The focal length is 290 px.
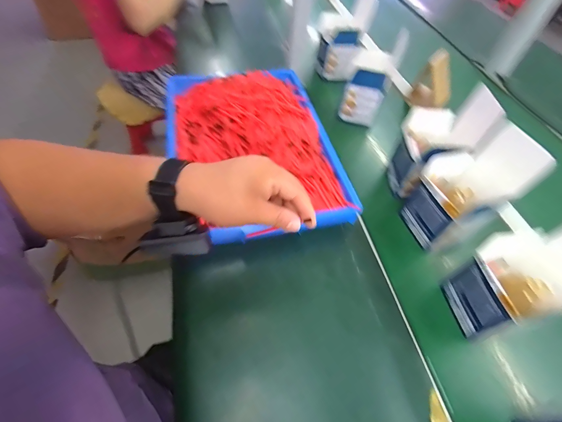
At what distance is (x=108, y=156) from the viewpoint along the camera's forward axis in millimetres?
298

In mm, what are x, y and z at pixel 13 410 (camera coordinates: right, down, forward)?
(-161, 119, 172)

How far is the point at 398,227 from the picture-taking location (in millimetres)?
552

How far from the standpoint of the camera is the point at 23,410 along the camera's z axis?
0.577ft

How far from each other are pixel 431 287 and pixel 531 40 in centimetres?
72.0

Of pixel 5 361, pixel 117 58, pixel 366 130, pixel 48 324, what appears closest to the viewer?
pixel 5 361

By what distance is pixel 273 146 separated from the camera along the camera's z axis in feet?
1.735

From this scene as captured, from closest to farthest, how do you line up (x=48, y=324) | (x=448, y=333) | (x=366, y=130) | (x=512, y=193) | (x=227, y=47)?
1. (x=48, y=324)
2. (x=512, y=193)
3. (x=448, y=333)
4. (x=366, y=130)
5. (x=227, y=47)

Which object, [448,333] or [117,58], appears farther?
[117,58]

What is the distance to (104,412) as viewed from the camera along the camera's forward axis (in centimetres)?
21.7

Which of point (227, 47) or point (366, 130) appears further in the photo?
point (227, 47)

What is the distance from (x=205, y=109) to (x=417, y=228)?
0.442 meters

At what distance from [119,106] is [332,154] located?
1058 mm

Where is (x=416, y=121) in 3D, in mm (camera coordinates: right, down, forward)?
(236, -155, 498)

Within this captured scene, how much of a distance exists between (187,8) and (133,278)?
1010 millimetres

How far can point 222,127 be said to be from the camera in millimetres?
540

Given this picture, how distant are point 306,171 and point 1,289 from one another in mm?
403

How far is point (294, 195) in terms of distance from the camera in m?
0.303

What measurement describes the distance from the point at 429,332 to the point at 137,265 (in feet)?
3.147

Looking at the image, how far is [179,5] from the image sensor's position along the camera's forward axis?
94.4cm

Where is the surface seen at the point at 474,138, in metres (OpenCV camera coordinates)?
(0.290, -0.108, 0.432)

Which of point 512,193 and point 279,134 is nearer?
point 512,193

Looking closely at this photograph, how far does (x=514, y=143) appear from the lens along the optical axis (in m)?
0.375
